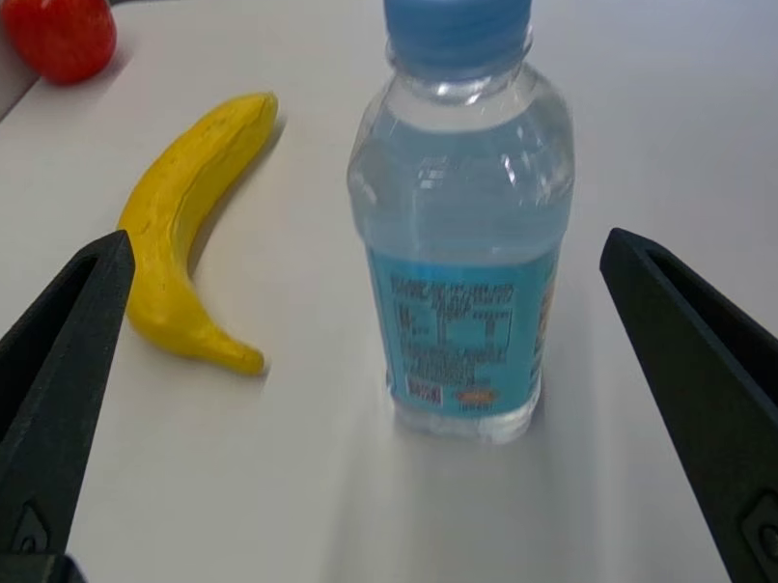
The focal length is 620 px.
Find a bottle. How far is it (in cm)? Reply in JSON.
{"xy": [458, 179], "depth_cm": 15.1}
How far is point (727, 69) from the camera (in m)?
0.36
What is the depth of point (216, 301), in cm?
31.6
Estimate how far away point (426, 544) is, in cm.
22.2
